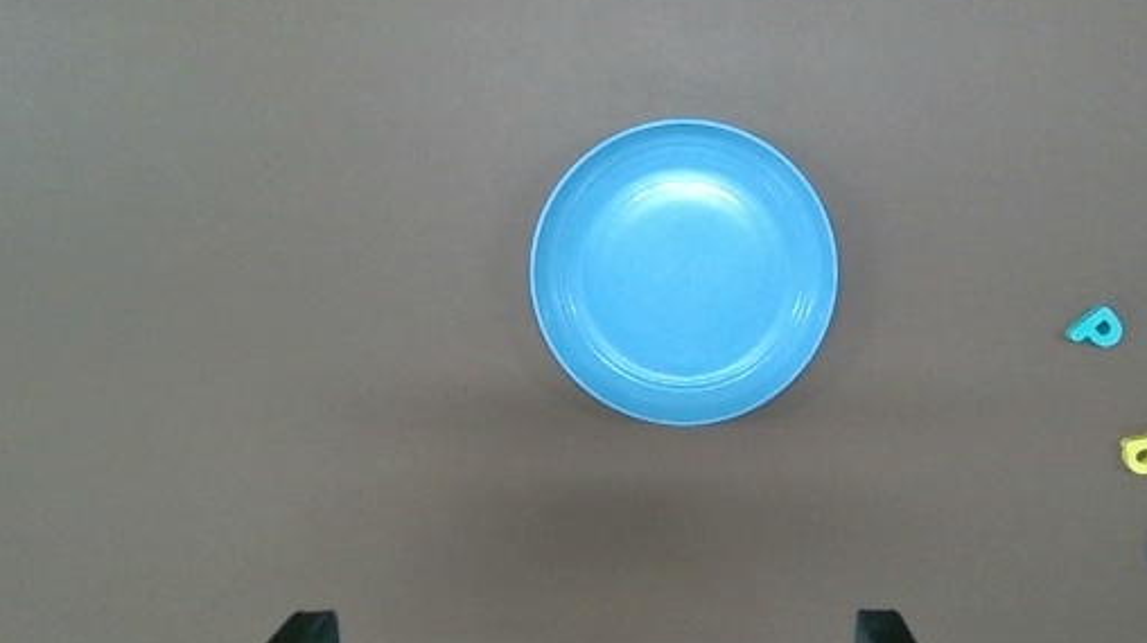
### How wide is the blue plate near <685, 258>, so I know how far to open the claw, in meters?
0.196 m.

